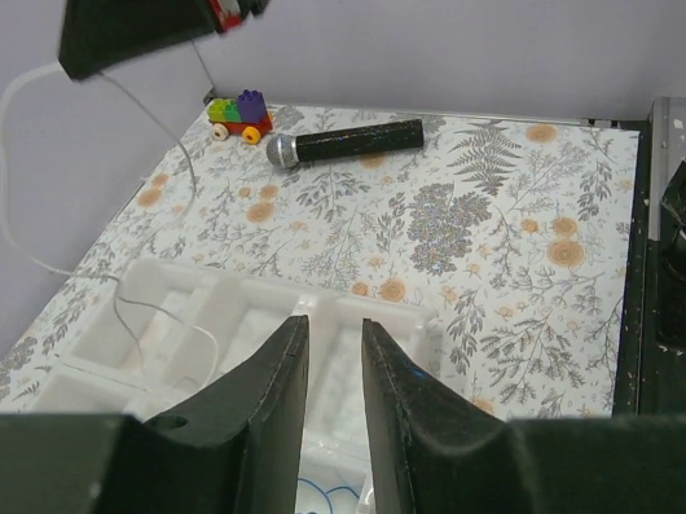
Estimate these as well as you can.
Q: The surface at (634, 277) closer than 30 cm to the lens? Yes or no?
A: No.
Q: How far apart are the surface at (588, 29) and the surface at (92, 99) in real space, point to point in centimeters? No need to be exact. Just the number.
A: 69
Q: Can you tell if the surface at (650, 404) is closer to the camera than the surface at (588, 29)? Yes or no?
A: Yes.
